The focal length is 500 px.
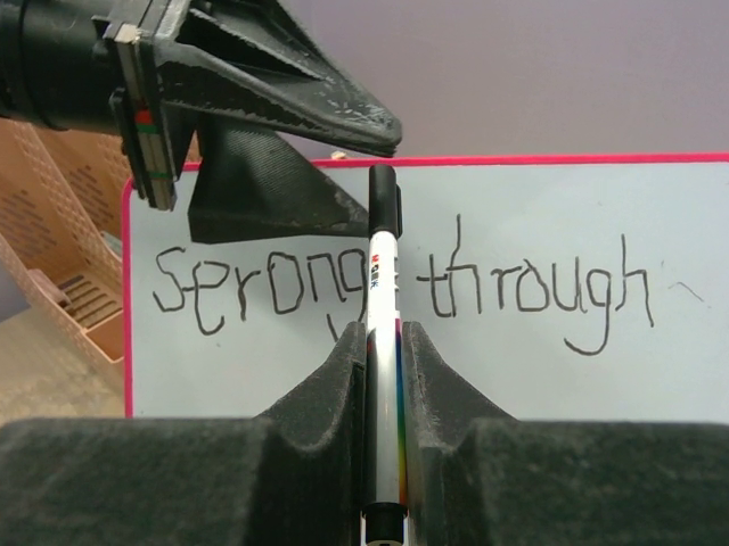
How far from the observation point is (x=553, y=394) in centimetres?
30.7

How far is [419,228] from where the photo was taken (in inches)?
12.51

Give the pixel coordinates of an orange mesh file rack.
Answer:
(24, 216)

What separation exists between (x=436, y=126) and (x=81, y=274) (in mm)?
557

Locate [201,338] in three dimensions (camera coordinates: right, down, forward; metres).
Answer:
(-0.110, 0.044, 0.339)

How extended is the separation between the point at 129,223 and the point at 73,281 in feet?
1.389

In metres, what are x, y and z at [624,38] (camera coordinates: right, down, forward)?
(0.282, -0.255, 0.521)

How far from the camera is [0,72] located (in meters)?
0.182

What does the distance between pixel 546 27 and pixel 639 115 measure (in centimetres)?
15.1

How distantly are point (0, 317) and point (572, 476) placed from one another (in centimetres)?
81.1

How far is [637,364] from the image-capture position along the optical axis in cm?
29.9

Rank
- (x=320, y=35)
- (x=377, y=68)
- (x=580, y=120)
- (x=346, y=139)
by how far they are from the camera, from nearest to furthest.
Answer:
(x=346, y=139)
(x=580, y=120)
(x=377, y=68)
(x=320, y=35)

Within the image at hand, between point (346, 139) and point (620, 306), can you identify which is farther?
point (620, 306)

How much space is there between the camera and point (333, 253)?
1.069ft

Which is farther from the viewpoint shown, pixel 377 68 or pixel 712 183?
pixel 377 68

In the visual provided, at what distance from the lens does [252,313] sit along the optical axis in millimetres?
334

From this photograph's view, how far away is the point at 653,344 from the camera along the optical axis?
0.298m

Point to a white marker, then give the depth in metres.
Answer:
(383, 273), 0.161 metres

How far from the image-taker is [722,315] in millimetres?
291
